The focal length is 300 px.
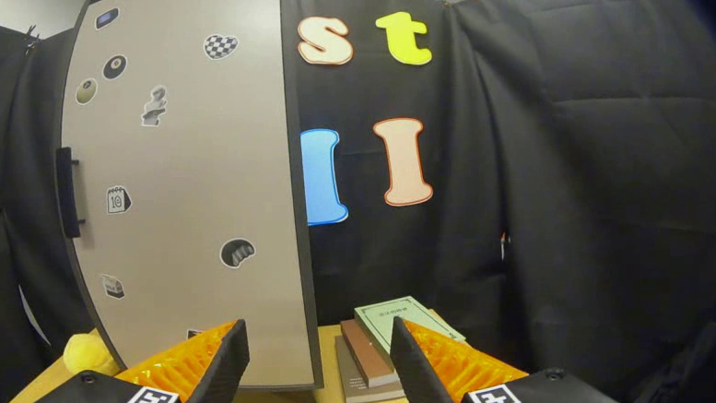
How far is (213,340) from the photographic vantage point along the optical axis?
0.359ft

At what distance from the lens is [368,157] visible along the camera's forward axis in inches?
40.98

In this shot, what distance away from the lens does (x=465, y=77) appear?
87.5cm

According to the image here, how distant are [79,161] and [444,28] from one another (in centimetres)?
122.6

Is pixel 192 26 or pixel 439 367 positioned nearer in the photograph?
pixel 439 367

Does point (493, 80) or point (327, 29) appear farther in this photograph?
point (327, 29)

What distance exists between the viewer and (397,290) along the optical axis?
1.084 meters

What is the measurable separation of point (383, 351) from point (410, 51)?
1166mm

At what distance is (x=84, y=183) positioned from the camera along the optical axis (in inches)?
11.39

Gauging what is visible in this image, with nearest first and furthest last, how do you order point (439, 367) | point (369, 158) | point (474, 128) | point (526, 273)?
point (439, 367) → point (526, 273) → point (474, 128) → point (369, 158)

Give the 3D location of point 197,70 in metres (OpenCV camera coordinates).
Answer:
(-0.208, -0.203, 0.317)

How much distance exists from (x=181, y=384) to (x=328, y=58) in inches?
46.59

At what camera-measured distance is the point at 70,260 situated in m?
0.292

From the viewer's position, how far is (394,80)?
1050 millimetres

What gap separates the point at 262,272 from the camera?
1.194ft

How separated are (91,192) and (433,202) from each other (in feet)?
3.272

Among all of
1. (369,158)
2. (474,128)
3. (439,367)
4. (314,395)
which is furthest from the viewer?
(369,158)

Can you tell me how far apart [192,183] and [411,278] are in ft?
3.053

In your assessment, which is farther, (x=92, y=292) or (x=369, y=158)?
(x=369, y=158)

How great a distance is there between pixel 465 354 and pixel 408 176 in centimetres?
95.3

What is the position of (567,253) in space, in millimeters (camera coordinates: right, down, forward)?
(550, 146, 616)

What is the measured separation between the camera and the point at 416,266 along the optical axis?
1.079m

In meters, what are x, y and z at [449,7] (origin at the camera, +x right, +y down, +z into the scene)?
(0.389, -0.845, 0.878)
